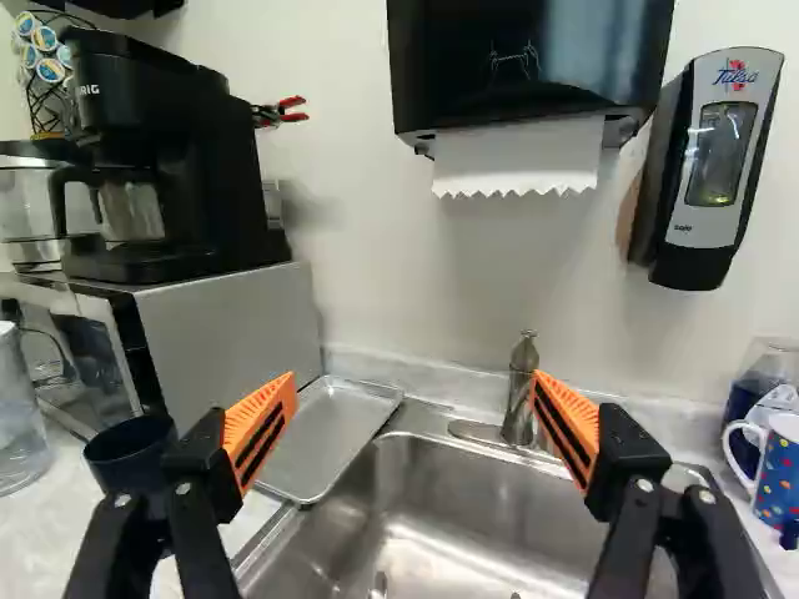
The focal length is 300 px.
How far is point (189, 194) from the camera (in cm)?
47.7
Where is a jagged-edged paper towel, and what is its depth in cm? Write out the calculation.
Location: (518, 157)
Endpoints: (434, 169), (600, 152)
Span in the image = √((600 − 434)² + (169 − 152)²) = 167 px
True span ≈ 19.9 cm
Distance from the camera = focal length × true span / span in the image = 300 × 19.9 / 167 = 35.7 cm
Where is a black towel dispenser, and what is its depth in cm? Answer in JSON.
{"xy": [537, 64], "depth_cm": 30.7}
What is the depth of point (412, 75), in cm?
35.2
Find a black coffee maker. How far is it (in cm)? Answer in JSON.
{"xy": [206, 164], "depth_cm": 47.6}
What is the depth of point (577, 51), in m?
0.292
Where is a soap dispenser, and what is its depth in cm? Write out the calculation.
Location: (712, 175)
Endpoints: (675, 290), (727, 49)
Span in the image = √((727 − 675)² + (290 − 49)²) = 247 px
True span ≈ 30.4 cm
Distance from the camera = focal length × true span / span in the image = 300 × 30.4 / 247 = 36.9 cm
